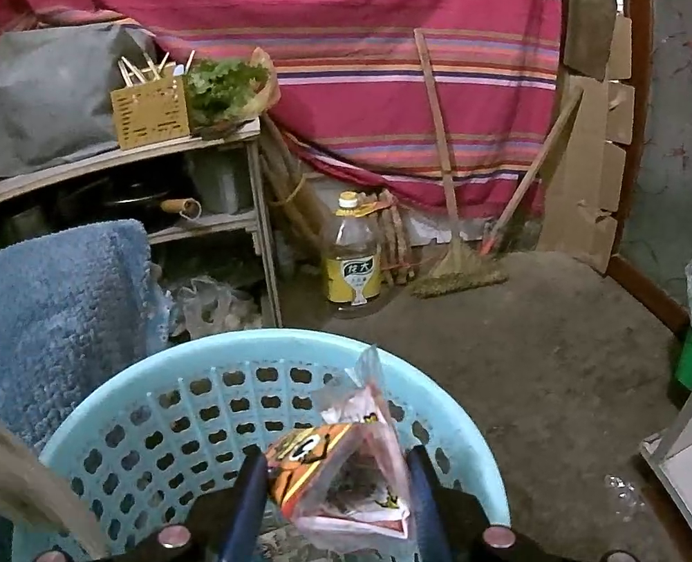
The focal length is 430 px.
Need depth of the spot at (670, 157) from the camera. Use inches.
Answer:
38.9
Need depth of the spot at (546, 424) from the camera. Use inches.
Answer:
31.8
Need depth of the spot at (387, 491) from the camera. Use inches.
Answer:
3.8
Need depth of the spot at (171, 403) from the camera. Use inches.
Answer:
10.2
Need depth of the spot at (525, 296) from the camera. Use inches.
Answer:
48.8
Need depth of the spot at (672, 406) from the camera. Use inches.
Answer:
31.9
